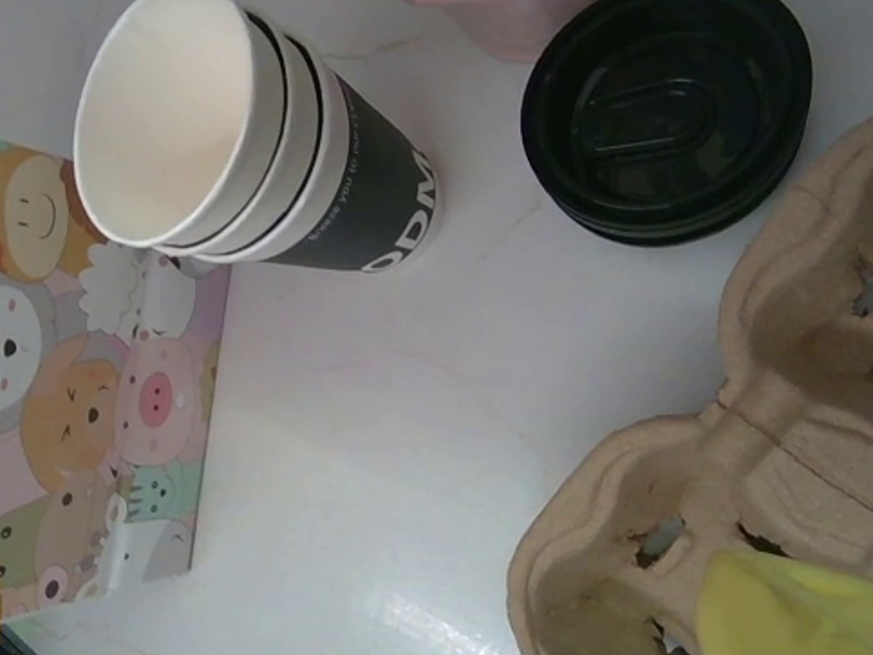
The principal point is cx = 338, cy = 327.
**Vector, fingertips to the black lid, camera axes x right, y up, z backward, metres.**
0.115, 0.112, -0.158

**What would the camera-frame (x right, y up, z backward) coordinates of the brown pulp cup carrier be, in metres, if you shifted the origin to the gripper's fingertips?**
0.122, -0.004, -0.095

